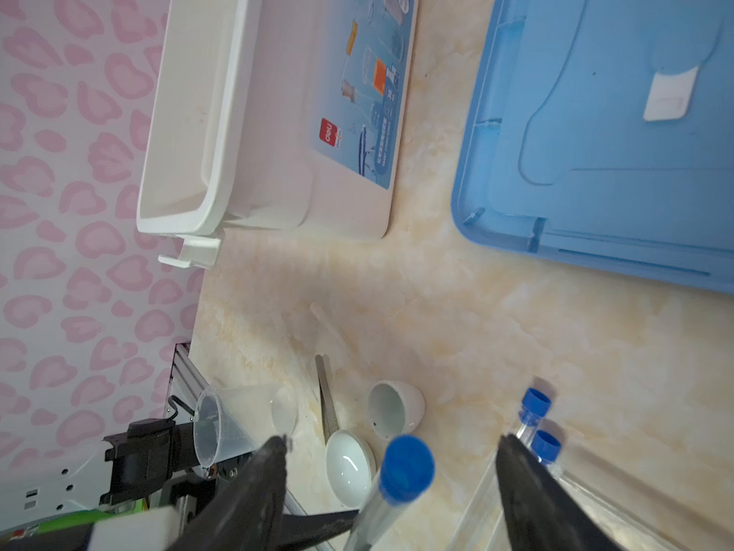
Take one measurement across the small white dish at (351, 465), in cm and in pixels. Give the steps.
Real span ≈ 6.5 cm
Edge pixels: (338, 499), (357, 436)
Span in pixels = √((357 − 338)² + (499 − 436)²) = 66 px
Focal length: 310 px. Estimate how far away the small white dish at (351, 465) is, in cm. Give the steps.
Distance from the camera = focal length × real span / span in pixels = 310 × 6.5 / 66 = 30.5 cm
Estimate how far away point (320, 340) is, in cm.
37.3
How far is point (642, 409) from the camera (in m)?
0.173
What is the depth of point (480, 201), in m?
0.250
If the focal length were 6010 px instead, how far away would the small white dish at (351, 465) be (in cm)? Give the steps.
Distance from the camera = focal length × real span / span in pixels = 6010 × 6.5 / 66 = 591.9 cm
